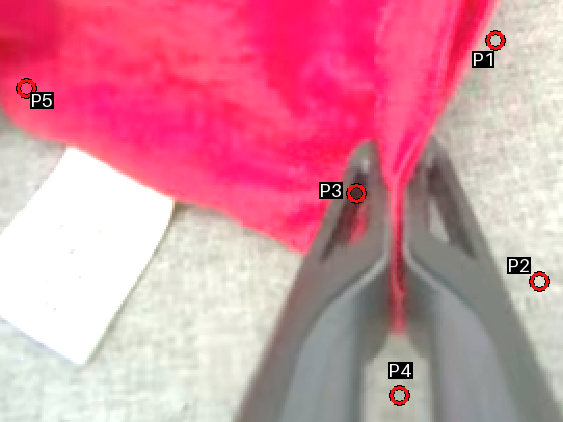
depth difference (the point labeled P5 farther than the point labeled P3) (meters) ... 0.037
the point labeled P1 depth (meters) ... 0.106
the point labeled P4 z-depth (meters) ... 0.098
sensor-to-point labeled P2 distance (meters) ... 0.096
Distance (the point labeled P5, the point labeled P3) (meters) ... 0.071
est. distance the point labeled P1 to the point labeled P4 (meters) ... 0.057
